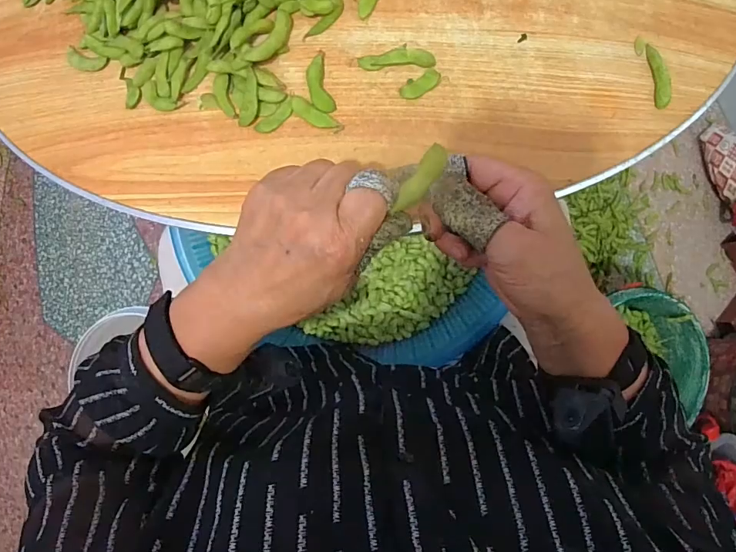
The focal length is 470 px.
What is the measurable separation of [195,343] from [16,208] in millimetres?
1298

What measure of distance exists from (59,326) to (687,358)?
1483 mm

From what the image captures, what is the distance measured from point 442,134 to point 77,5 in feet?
1.219

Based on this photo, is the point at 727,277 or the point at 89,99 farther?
the point at 727,277

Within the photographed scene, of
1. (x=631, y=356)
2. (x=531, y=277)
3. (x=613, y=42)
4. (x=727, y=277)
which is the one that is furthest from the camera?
(x=727, y=277)

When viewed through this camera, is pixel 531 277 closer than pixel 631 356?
Yes

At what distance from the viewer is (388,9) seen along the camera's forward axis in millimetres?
332

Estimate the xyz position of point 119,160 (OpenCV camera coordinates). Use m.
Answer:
(-0.201, -0.088, 0.335)

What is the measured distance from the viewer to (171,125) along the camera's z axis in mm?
331

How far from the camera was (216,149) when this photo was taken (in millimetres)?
332

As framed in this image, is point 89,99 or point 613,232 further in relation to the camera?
point 613,232

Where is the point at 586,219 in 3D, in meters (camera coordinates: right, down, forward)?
(0.510, -0.122, 1.015)

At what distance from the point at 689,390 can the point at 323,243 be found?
80.9 centimetres

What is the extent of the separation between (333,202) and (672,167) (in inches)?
46.77

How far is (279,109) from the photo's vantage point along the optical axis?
32.6 cm

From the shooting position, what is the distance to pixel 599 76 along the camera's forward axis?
12.78 inches

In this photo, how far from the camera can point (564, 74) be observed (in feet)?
1.070

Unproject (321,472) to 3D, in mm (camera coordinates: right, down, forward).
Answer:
(-25, 107, 240)

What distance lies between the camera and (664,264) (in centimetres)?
104.0

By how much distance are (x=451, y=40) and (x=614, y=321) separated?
0.238m

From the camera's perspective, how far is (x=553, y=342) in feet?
0.856

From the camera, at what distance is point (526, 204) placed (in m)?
0.230

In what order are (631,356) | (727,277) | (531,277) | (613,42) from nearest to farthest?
1. (531,277)
2. (631,356)
3. (613,42)
4. (727,277)
